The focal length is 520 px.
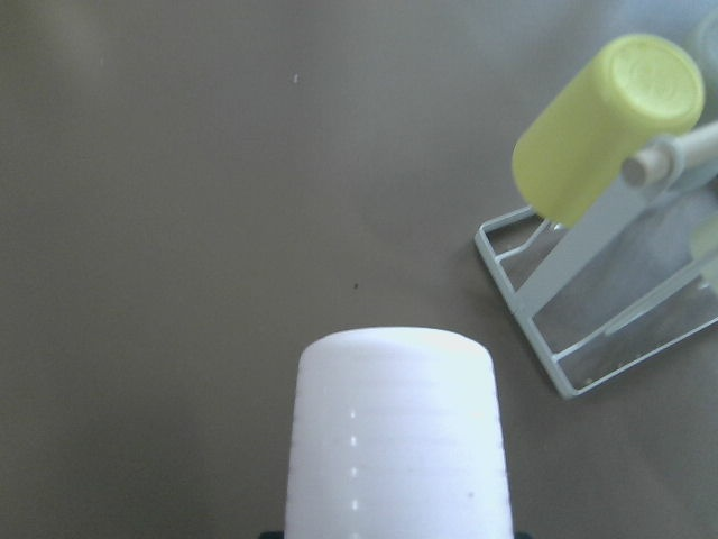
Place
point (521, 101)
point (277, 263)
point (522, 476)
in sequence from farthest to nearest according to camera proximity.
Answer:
point (521, 101) → point (277, 263) → point (522, 476)

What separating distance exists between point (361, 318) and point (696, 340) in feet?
0.743

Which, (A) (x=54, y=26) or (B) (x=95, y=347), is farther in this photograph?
(A) (x=54, y=26)

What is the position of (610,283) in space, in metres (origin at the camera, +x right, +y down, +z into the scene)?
(0.179, 0.008, 0.373)

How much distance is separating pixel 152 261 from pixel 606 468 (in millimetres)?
321

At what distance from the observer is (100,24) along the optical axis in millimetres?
421

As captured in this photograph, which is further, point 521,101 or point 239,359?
point 521,101

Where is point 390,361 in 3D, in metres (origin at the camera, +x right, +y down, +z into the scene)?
(0.008, 0.022, 0.128)

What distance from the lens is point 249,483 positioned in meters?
0.306

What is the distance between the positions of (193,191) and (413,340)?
285mm

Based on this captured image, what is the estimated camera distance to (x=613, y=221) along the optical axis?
0.241m

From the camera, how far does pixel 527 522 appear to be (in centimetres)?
30.8

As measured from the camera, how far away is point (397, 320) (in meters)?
0.347

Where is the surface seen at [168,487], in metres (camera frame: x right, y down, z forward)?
(-0.111, 0.125, 0.303)

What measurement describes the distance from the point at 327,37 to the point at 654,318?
0.329 m

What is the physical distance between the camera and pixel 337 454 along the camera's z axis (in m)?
0.124

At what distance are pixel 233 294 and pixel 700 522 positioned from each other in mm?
321

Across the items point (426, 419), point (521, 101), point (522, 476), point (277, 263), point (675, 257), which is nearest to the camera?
point (426, 419)

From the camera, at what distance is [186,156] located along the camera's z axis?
383mm

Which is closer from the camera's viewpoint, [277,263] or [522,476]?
[522,476]

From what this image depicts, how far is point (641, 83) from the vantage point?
231 mm

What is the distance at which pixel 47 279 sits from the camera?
34.5 centimetres

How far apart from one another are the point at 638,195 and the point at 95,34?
416 millimetres
